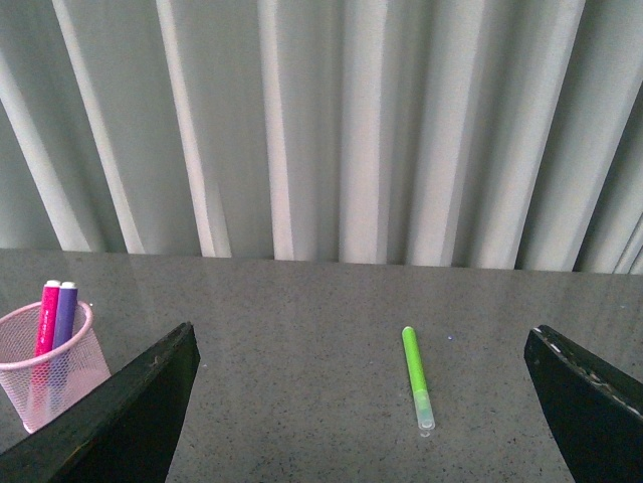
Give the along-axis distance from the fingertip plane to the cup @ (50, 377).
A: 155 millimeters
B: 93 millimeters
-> A
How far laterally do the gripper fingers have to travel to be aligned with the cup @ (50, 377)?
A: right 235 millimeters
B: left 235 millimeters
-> B
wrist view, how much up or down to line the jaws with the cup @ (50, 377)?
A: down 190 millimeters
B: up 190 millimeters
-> A
